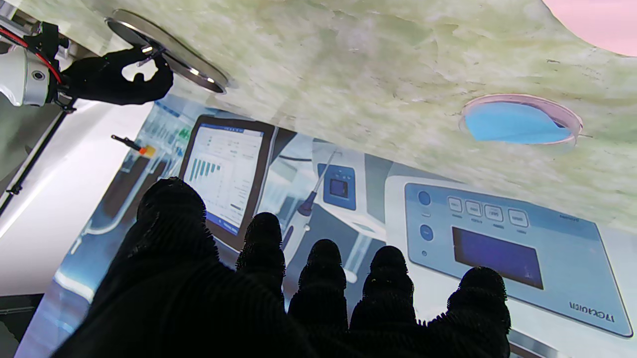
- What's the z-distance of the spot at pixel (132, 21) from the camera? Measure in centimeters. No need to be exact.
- about 36 cm
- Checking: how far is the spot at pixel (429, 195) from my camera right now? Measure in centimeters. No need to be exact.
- about 56 cm
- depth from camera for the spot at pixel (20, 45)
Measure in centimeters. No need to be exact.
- about 35 cm
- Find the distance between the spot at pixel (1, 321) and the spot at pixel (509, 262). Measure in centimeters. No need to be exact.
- about 378 cm
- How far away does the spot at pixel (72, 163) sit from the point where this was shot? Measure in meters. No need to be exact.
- about 1.22 m
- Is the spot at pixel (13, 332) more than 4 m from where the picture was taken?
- no
